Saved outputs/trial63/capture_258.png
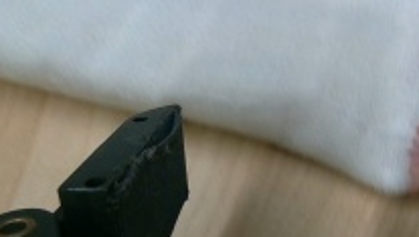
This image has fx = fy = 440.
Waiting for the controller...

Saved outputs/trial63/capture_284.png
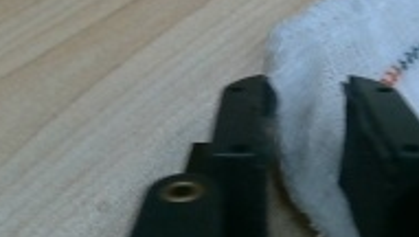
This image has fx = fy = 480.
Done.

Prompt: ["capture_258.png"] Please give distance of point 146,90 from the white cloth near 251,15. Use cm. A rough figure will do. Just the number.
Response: 4

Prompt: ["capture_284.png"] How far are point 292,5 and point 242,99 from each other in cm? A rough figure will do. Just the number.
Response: 5

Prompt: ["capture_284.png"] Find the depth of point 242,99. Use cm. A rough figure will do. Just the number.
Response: 9

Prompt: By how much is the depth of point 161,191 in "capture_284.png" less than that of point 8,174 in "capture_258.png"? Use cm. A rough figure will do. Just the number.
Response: 7

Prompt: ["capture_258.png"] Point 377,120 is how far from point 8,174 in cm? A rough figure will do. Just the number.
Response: 11

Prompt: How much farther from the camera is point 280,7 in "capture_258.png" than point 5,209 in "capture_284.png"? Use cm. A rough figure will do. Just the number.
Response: 4

